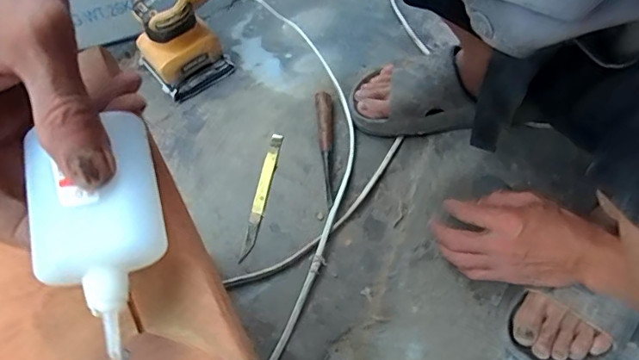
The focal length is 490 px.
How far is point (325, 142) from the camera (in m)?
0.637
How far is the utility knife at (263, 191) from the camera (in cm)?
63.0
